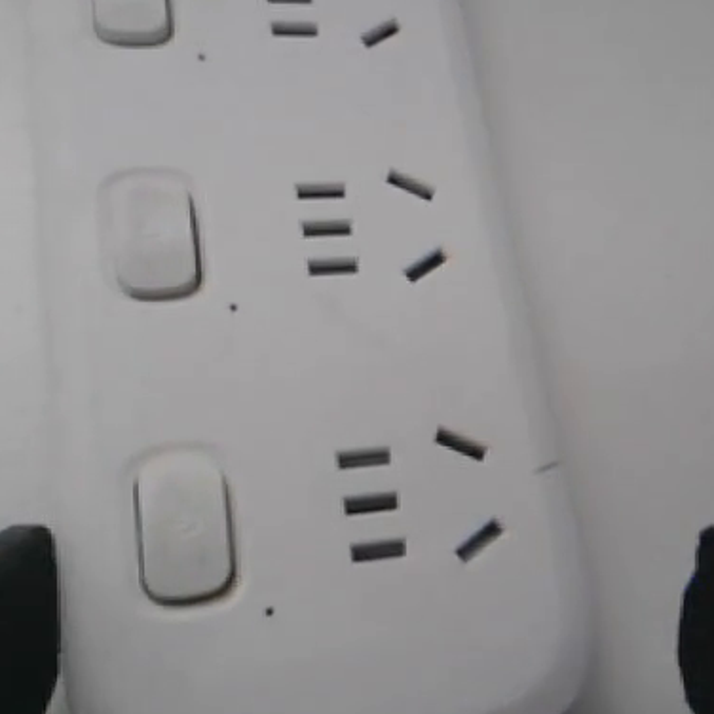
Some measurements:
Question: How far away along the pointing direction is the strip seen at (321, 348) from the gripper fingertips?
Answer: 2.1 cm in the pointing direction.

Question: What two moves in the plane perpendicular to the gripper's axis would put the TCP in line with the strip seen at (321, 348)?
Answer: It's 0.9 cm left and 3.1 cm up.

